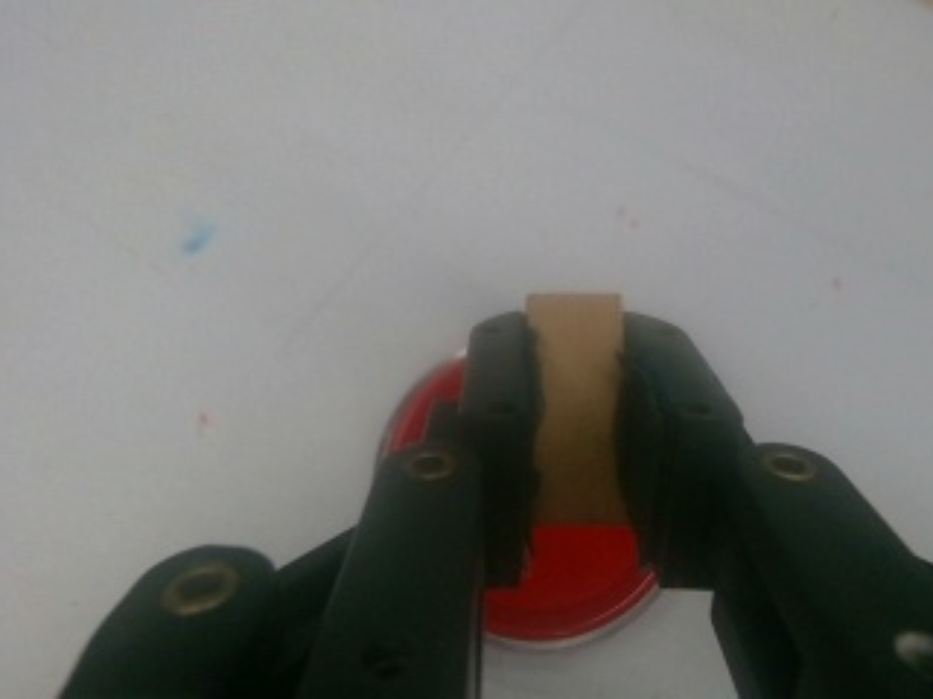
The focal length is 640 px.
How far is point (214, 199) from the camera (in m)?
0.202
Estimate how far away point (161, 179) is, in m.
0.204
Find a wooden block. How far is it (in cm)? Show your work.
Pixel: (575, 318)
Edge pixels: (575, 294), (578, 522)
Size in the image = √((578 − 575)² + (522 − 294)²) = 228 px
True size ≈ 3.4 cm
Distance from the camera = focal length × true size / size in the image = 640 × 3.4 / 228 = 9.5 cm
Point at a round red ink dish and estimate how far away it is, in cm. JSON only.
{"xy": [587, 586], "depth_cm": 14.8}
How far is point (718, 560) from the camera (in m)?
0.075
